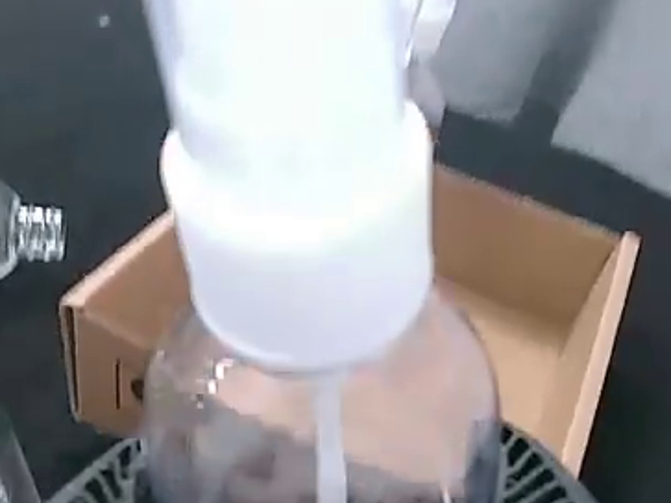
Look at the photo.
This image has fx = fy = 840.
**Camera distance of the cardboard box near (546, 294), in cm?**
It's roughly 34.3 cm from the lens.

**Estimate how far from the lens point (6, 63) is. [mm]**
Somewhere near 412 mm.

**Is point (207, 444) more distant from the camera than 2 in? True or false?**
true

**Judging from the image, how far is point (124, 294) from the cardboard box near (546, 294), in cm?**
17.1 cm

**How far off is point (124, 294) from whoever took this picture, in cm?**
26.6 cm, roughly.

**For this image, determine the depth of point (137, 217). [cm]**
Roughly 34.5 cm.

